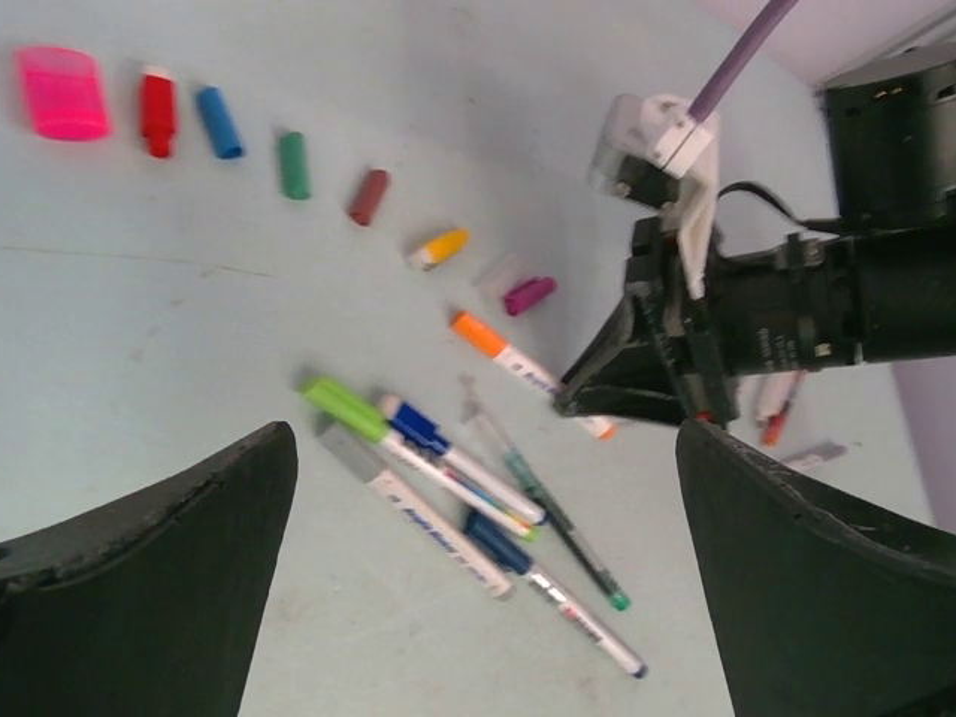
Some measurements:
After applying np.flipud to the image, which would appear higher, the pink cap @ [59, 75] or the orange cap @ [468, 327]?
the orange cap
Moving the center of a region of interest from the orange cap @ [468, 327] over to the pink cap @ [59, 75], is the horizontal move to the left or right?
left
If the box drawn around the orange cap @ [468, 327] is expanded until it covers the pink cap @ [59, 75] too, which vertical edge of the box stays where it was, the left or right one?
right
